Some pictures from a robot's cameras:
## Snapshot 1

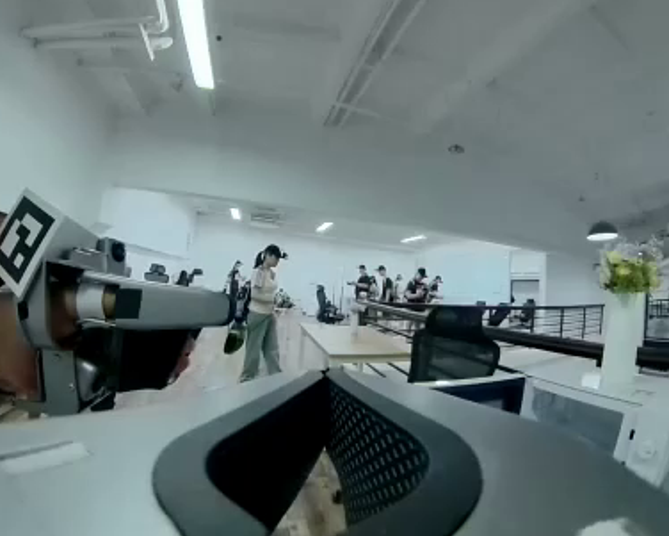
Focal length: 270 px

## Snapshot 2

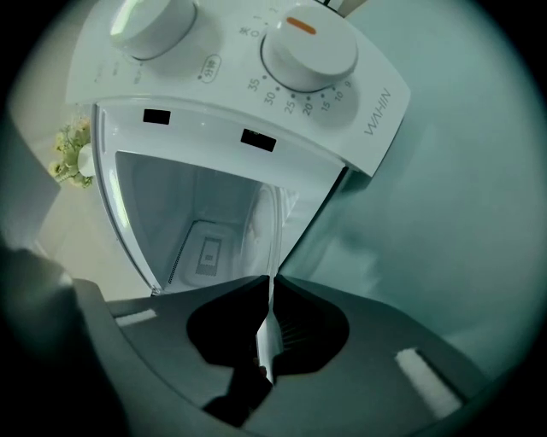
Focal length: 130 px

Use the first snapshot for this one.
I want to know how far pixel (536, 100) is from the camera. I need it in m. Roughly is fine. 2.3 m
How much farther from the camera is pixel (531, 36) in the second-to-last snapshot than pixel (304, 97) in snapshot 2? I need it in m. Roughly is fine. 1.5 m
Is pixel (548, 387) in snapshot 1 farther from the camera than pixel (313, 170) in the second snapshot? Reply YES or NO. YES
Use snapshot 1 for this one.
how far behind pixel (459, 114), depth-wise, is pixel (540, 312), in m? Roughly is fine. 1.7 m
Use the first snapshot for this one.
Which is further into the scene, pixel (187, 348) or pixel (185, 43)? pixel (185, 43)
